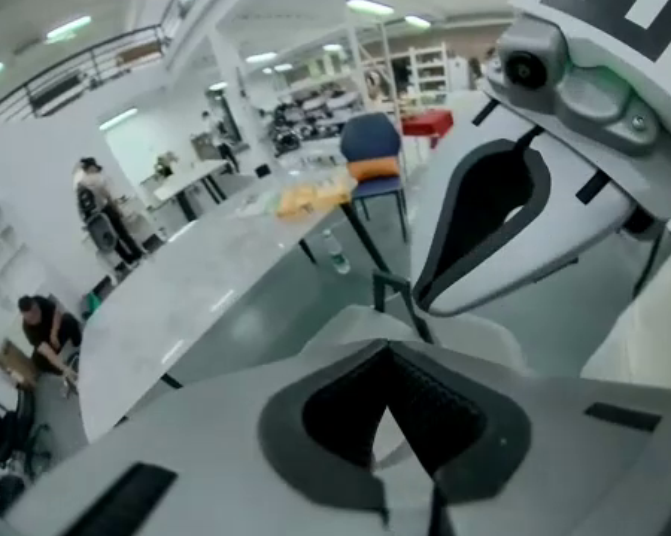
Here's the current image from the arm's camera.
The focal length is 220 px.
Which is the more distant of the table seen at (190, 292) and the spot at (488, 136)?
the table seen at (190, 292)

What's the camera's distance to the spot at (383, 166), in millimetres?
roughly 1396 millimetres

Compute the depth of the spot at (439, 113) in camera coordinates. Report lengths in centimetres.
roughly 198.6 centimetres

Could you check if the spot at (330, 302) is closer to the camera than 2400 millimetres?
yes

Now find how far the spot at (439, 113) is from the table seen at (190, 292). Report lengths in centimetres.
roughly 275.3 centimetres

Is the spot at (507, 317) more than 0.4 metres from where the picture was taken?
yes

